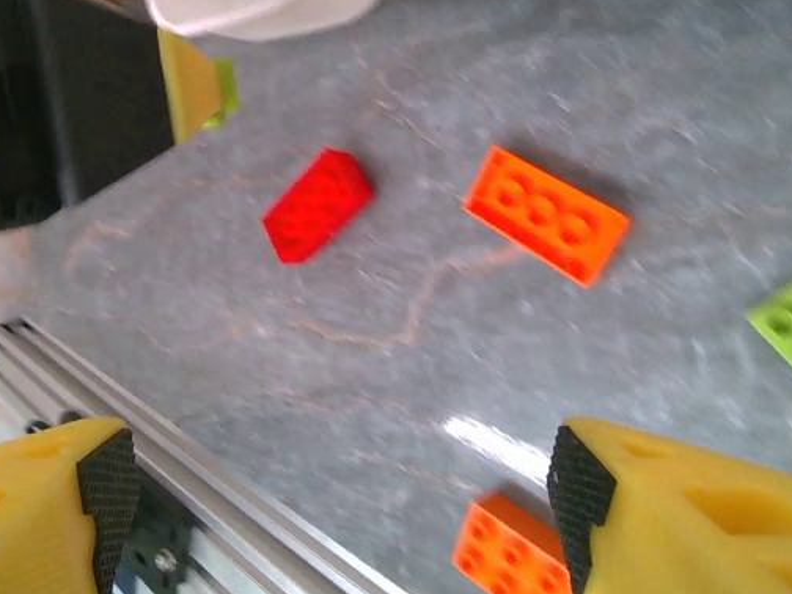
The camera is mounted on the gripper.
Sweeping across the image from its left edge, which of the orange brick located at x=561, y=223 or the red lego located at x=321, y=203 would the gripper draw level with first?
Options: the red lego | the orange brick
the red lego

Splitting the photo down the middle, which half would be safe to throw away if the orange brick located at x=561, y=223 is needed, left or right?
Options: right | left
left

